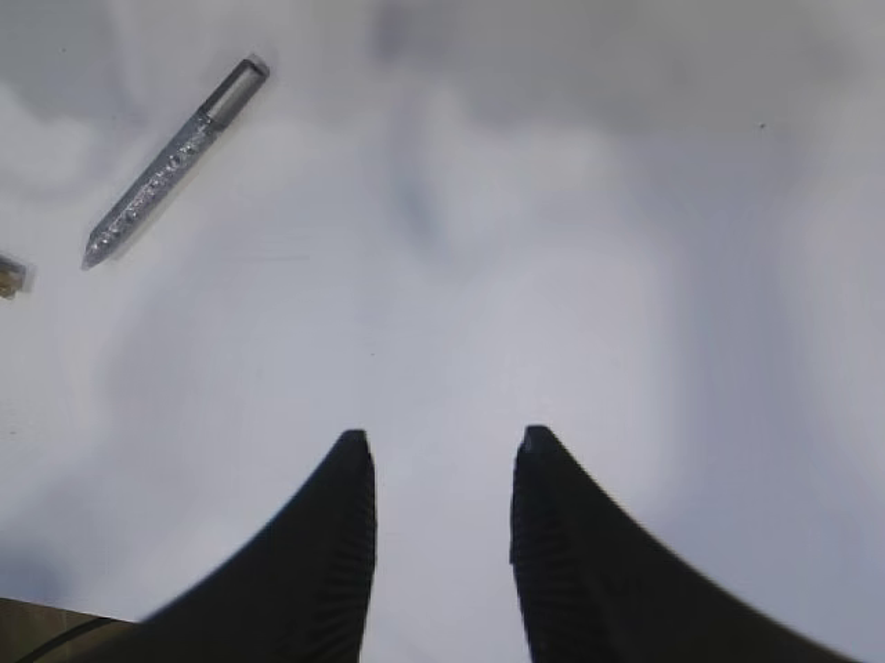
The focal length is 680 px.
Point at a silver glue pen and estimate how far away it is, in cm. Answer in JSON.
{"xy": [231, 95], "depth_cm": 30.4}
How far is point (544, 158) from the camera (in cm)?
29.4
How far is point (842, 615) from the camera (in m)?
0.304
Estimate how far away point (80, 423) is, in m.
0.361
